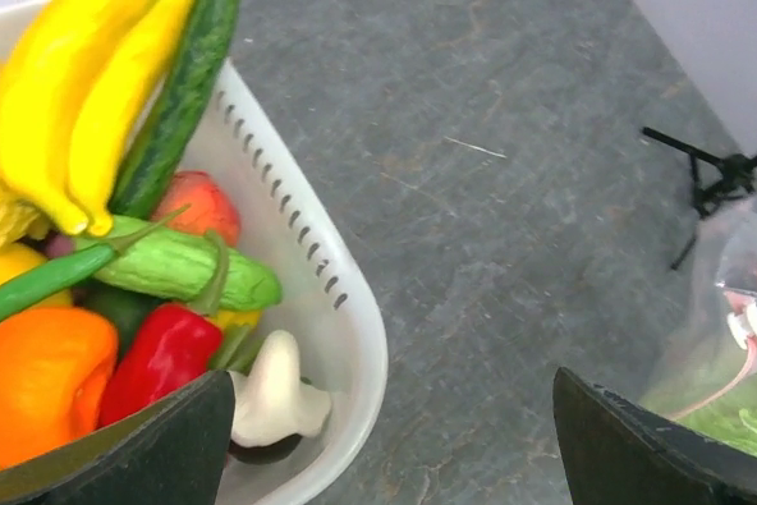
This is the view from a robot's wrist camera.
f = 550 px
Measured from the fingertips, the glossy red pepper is 20 cm away.
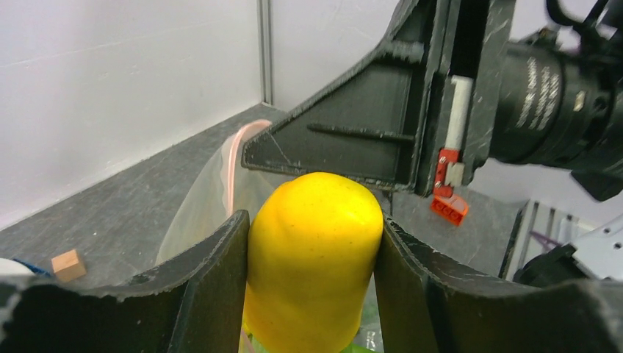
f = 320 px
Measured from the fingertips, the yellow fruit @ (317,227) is 4 cm away.
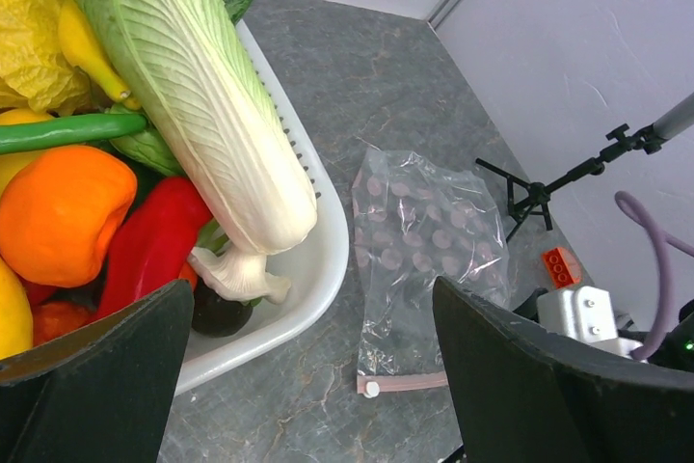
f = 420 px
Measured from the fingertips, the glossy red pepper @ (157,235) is 15 cm away.
